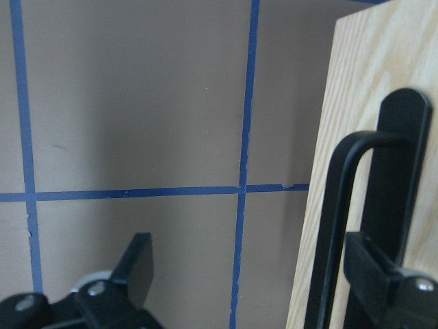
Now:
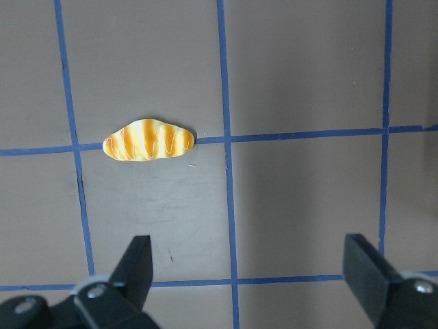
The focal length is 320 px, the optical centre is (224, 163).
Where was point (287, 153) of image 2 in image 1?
[118, 215]
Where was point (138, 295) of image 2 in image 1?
on the gripper
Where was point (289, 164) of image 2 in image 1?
[122, 228]
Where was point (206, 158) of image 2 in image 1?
out of view
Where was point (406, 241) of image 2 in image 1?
[261, 310]
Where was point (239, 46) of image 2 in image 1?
[46, 66]
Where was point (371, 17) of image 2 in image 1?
[230, 52]
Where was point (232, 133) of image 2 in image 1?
[37, 189]
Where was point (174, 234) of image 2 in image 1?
out of view
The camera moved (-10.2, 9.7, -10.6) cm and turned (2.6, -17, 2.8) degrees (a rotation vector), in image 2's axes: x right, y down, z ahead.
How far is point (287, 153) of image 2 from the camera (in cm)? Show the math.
Match in image 1: (118, 215)
Lens distortion: small
Without the rotation = (118, 215) rotated by (-2.6, 17, -2.8) degrees = (219, 230)
Disparity in y = 230 - 153 = 77 px
Pixels from centre = 230 - 163 = 67 px
Depth = (focal length * move down - pixels from centre * move ahead) / disparity = (320 * 9.7 - 67 * (-10.6)) / 77 = (3104 - (-710.2)) / 77 = 3814.2 / 77 = 49.5 cm
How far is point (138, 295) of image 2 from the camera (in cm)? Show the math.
Match in image 1: it moves with the camera, so can't triangulate
Depth ~ 12.0 cm
